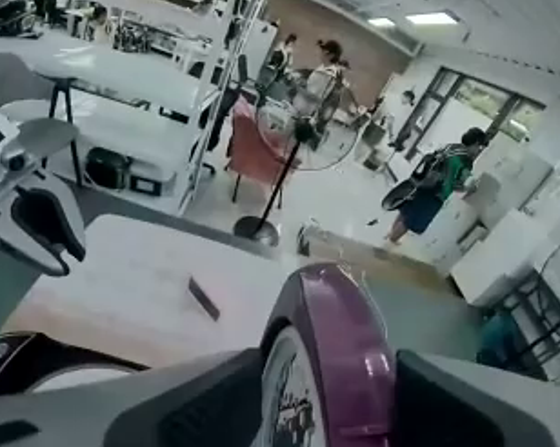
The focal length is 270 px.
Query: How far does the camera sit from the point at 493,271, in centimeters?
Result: 216.3 centimeters.
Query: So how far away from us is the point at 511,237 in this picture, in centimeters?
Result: 207.7 centimeters.
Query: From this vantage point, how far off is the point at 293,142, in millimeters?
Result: 2255 millimeters.
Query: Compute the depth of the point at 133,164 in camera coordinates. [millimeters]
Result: 1968 millimeters.
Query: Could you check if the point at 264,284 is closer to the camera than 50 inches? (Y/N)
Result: Y.
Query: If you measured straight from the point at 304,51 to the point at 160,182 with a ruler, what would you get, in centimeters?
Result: 461.8 centimeters.
